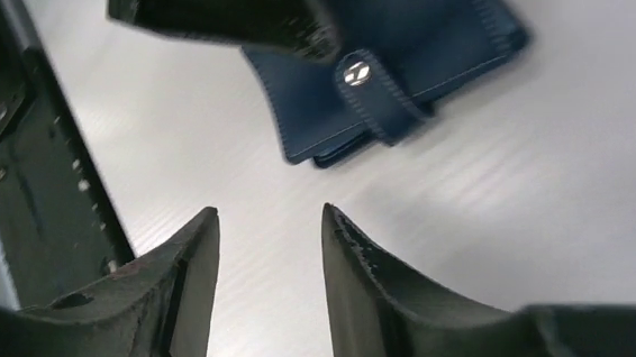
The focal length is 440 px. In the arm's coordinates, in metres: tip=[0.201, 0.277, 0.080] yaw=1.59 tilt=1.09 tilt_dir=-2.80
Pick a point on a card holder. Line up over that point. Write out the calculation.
Card holder: at (417, 40)
Where the gripper would land: (345, 215)
Offset right in the picture ≈ 0.040 m
Offset up in the picture ≈ 0.070 m
Picture right, in the arm's axes = (cos(yaw), sin(yaw)) = (cos(1.59), sin(1.59)) = (-0.019, 1.000)
Picture up, in the arm's axes = (-sin(yaw), cos(yaw)) = (-1.000, -0.019)
Move = offset right × picture right + offset up × picture up = 0.040 × (-0.019, 1.000) + 0.070 × (-1.000, -0.019) = (-0.071, 0.039) m
Goal = tip + move = (0.201, 0.277) + (-0.071, 0.039) = (0.130, 0.316) m
Distance to move = √((-0.071)² + 0.039²) = 0.081 m
Lined up already (within 0.02 m)? 0.081 ≥ 0.02, so no
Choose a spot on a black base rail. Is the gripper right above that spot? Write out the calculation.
Black base rail: at (29, 186)
Where the gripper would land: (345, 215)
Offset right in the picture ≈ -0.266 m
Offset up in the picture ≈ 0.020 m
Picture right, in the arm's axes = (cos(yaw), sin(yaw)) = (cos(1.59), sin(1.59)) = (-0.019, 1.000)
Picture up, in the arm's axes = (-sin(yaw), cos(yaw)) = (-1.000, -0.019)
Move = offset right × picture right + offset up × picture up = -0.266 × (-0.019, 1.000) + 0.020 × (-1.000, -0.019) = (-0.015, -0.266) m
Goal = tip + move = (0.201, 0.277) + (-0.015, -0.266) = (0.186, 0.011) m
Distance to move = √((-0.015)² + (-0.266)²) = 0.266 m
Lined up (within 0.02 m)? 0.266 ≥ 0.02, so no
